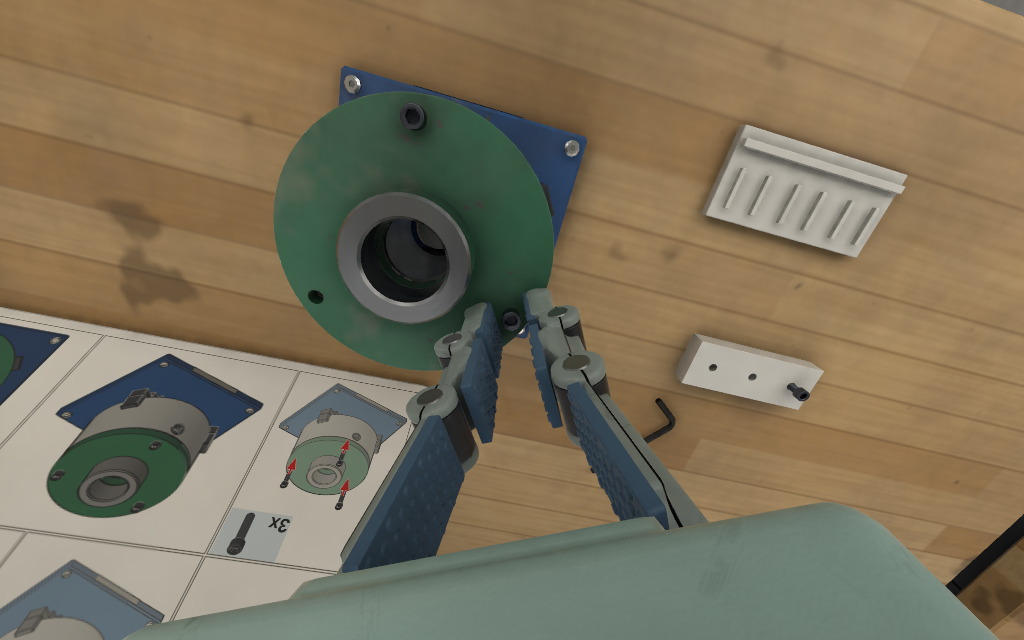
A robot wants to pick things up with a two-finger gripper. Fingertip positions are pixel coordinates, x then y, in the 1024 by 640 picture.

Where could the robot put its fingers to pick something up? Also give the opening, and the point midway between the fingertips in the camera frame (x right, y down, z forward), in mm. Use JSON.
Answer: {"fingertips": [[770, 249], [832, 132]], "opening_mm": 82, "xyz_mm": [205, -89, 269]}

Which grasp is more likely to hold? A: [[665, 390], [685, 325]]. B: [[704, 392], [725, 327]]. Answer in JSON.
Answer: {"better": "B", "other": "slips"}

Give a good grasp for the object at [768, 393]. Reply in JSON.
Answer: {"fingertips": [[726, 398], [761, 336]]}

